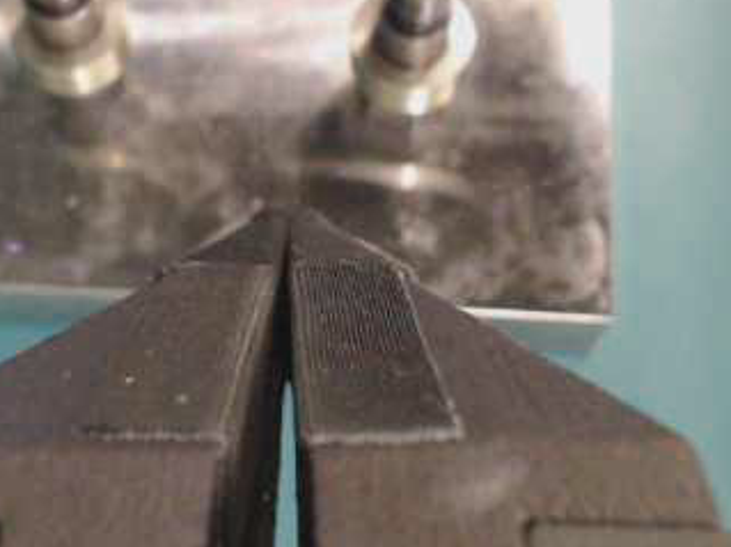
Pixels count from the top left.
estimated depth of pixel (679, 271) (mm) = 317
viewer distance to pixel (358, 62) (mm) = 283
pixel (654, 49) depth estimate (mm) = 332
pixel (24, 291) depth (mm) = 289
sensor-to-pixel (179, 97) distance (mm) = 304
camera-to-pixel (688, 344) distance (mm) = 313
pixel (562, 81) distance from viewpoint (mm) = 308
